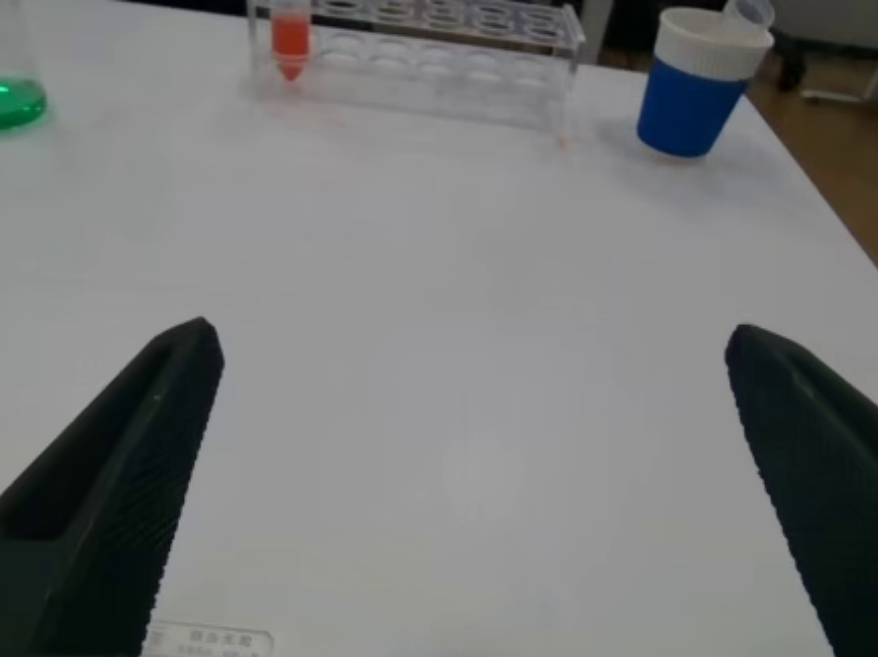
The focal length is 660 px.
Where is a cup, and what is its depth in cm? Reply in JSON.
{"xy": [710, 53], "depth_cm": 43.8}
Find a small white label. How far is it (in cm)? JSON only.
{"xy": [183, 641], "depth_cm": 21.4}
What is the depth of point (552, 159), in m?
0.483
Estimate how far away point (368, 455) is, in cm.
27.6
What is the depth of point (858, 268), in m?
0.426
